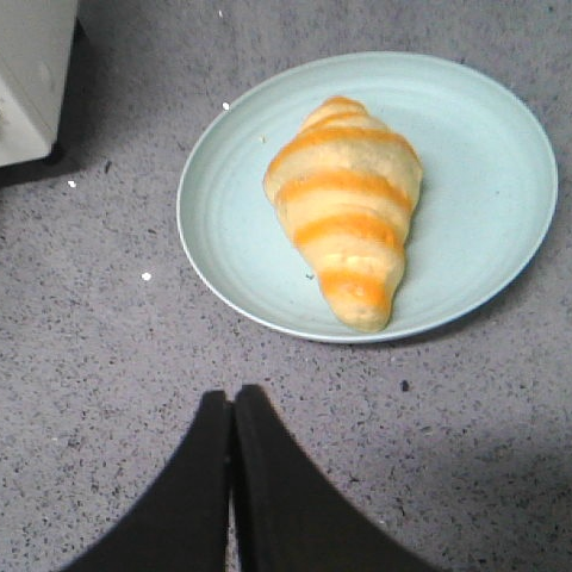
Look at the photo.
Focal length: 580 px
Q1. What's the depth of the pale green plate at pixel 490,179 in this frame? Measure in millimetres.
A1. It's 323mm away.

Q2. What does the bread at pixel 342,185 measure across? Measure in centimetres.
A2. Around 7.8cm across.

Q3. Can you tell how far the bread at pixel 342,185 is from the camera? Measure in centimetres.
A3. About 29.2cm.

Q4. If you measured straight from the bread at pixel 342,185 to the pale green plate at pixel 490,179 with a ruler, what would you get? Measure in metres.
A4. ~0.092m

